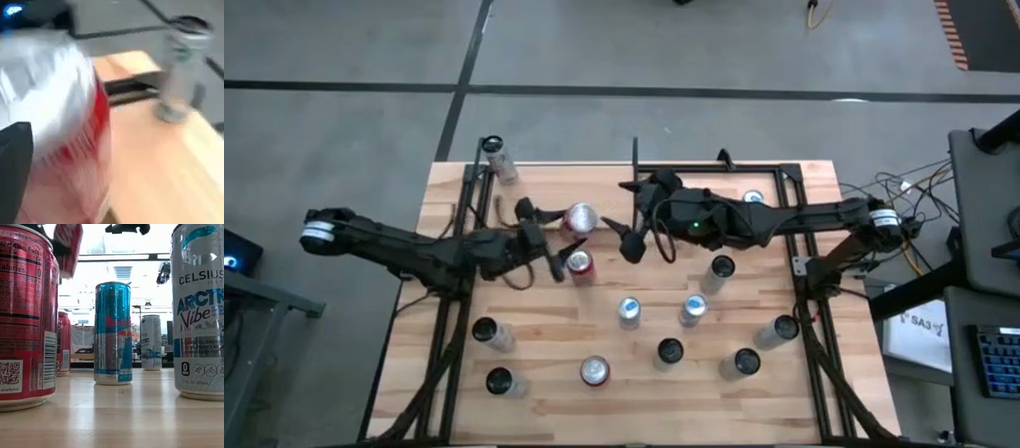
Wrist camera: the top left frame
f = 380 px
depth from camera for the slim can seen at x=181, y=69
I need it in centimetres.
50.7 centimetres
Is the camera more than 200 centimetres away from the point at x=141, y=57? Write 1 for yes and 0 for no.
0
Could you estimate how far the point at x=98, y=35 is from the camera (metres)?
2.586 metres
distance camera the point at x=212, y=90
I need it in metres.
2.176 metres
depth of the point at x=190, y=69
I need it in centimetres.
50.6 centimetres
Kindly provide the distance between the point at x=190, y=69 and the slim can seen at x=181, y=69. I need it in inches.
0.4 inches
